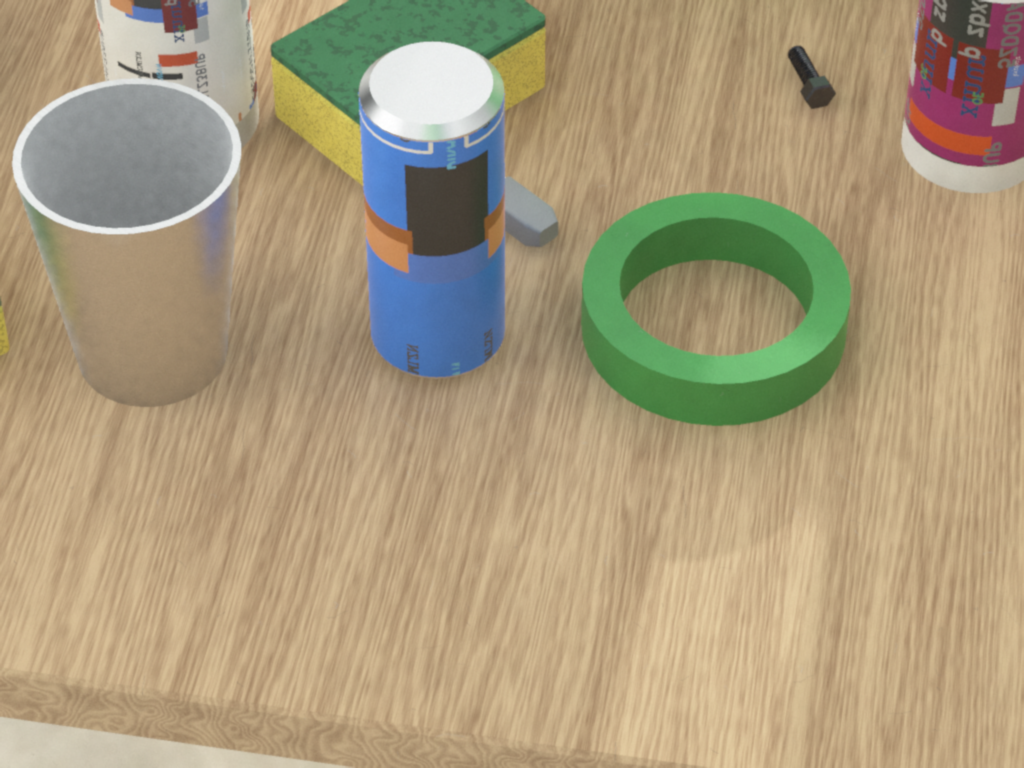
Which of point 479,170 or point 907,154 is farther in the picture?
point 907,154

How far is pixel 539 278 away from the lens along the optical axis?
47.35 inches

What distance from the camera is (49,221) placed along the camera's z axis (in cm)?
107.7

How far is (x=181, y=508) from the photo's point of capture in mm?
1120

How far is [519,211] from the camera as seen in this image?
47.61 inches

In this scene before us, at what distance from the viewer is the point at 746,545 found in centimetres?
110.8

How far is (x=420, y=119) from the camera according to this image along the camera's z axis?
3.506ft

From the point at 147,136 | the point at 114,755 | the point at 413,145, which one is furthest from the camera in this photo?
the point at 114,755

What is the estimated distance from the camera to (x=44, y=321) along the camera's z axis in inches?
46.71

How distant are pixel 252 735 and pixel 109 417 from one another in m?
0.15

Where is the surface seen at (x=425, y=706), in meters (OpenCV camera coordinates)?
(-0.031, 0.115, 1.058)

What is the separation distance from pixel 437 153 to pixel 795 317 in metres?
0.19

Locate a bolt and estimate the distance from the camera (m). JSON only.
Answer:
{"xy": [810, 79], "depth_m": 1.265}

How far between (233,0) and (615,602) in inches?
11.77

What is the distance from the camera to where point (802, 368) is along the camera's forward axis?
1139mm

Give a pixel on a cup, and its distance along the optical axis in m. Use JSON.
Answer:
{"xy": [142, 277], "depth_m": 1.090}

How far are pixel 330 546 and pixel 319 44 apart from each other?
24.0 cm

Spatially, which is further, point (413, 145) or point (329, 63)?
point (329, 63)

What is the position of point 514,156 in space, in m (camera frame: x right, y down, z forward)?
(0.001, -0.096, 1.251)
